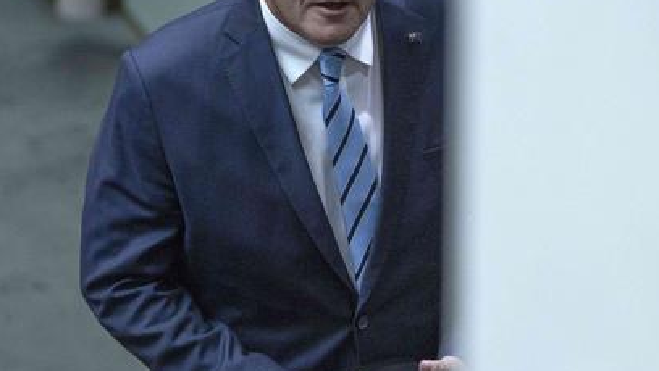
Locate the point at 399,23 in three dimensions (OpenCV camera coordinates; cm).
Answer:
(9, -21, 528)

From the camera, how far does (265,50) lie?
204 inches

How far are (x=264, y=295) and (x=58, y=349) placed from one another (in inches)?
209

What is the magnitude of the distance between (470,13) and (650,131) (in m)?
0.19

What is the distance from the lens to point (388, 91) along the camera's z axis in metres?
5.21

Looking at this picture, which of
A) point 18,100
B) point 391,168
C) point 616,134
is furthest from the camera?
point 18,100

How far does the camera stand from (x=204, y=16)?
208 inches

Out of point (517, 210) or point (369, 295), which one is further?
point (369, 295)

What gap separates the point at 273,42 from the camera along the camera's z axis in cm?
522

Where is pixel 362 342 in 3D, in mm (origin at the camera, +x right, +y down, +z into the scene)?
(43, 207, 5313)

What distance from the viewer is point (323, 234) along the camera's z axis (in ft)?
17.0

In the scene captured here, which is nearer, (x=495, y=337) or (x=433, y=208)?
(x=495, y=337)

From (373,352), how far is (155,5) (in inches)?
332

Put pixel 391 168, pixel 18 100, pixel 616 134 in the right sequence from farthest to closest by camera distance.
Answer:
pixel 18 100
pixel 391 168
pixel 616 134

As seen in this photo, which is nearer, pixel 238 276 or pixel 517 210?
pixel 517 210

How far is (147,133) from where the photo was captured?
5157 millimetres

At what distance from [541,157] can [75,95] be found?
462 inches

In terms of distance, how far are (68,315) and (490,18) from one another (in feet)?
30.2

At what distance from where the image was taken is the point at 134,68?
5.17m

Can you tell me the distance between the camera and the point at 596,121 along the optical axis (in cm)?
161

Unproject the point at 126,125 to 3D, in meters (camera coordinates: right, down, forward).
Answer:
(-0.26, -0.08, 5.16)

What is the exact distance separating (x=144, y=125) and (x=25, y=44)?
29.6 feet

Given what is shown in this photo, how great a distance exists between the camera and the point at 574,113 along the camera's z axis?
164cm
